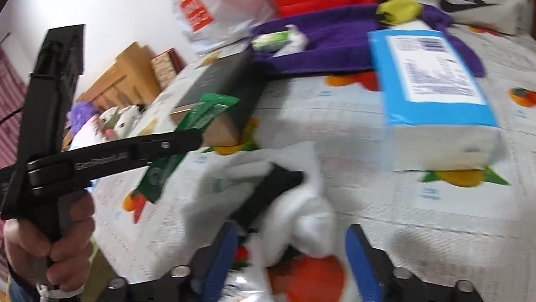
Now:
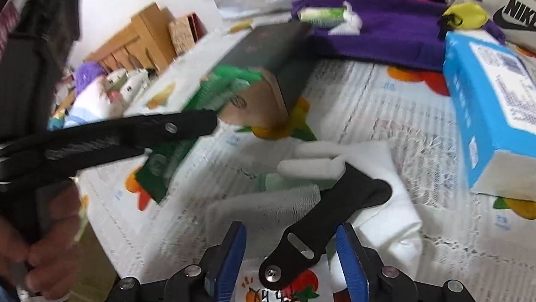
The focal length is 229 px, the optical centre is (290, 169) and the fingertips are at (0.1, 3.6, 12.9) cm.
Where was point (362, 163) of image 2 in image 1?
[285, 160]
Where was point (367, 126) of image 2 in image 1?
[300, 131]
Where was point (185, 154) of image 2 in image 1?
[173, 169]
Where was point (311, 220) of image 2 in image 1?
[245, 209]
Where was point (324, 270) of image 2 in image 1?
[261, 249]
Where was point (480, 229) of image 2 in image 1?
[401, 201]
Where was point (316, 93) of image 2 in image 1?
[264, 111]
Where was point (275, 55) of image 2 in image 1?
[224, 84]
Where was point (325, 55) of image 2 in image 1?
[272, 76]
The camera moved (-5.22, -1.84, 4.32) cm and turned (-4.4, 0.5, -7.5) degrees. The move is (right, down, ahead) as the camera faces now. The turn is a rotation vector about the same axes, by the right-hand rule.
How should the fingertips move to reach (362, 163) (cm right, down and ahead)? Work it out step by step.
In image 1: (285, 160)
Lens distortion: small
Without the rotation = (285, 160) rotated by (4.4, -0.5, 7.5) degrees = (285, 142)
Disparity in x = 285 - 362 = -77 px
Pixels from centre = 285 - 290 = -5 px
Depth = (focal length * move right - pixels from centre * move ahead) / disparity = (229 * (-5.22) - (-5) * 4.32) / (-77) = (-1195.38 - (-21.6)) / (-77) = -1173.78 / (-77) = 15.2 cm
Right of the camera ≈ 5.0 cm
Down from the camera ≈ -0.4 cm
Offset = (right, down, depth) - fingertips = (5.0, -0.4, 15.2) - (0.1, 3.6, 12.9) = (4.9, -4.0, 2.3) cm
Between the fingers? no
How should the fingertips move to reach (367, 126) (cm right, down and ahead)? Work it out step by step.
In image 1: (300, 131)
Lens distortion: small
Without the rotation = (300, 131) rotated by (4.4, -0.5, 7.5) degrees = (304, 114)
Disparity in x = 304 - 367 = -63 px
Pixels from centre = 304 - 290 = 14 px
Depth = (focal length * move right - pixels from centre * move ahead) / disparity = (229 * (-5.22) - 14 * 4.32) / (-63) = (-1195.38 - 60.48) / (-63) = -1255.86 / (-63) = 19.9 cm
Right of the camera ≈ 7.1 cm
Down from the camera ≈ -4.0 cm
Offset = (right, down, depth) - fingertips = (7.1, -4.0, 19.9) - (0.1, 3.6, 12.9) = (7.0, -7.6, 7.0) cm
Between the fingers? no
